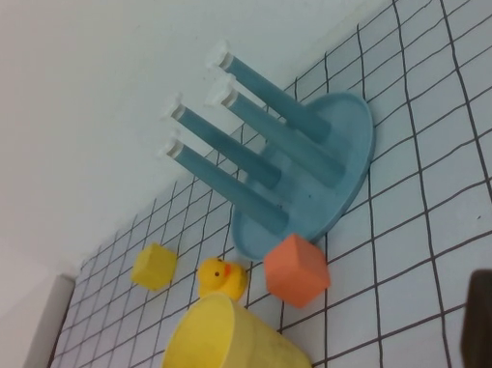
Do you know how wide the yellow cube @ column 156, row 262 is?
around 0.046 m
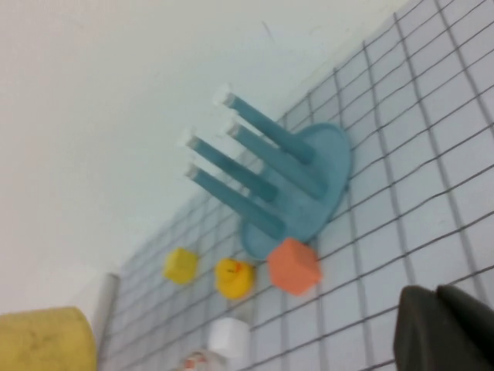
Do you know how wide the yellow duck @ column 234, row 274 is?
around 0.042 m
